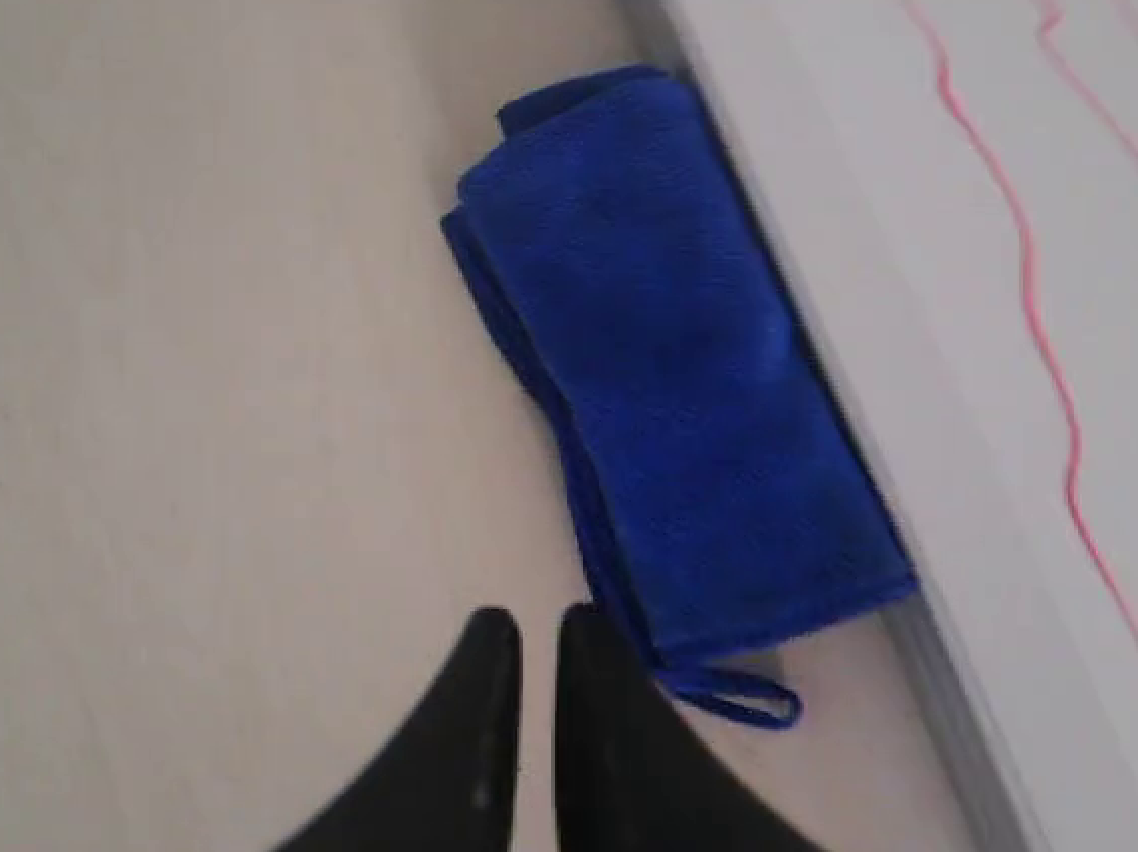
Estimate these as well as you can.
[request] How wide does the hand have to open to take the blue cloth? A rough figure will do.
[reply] 0.07 m.
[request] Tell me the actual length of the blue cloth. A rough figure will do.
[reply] 0.15 m.
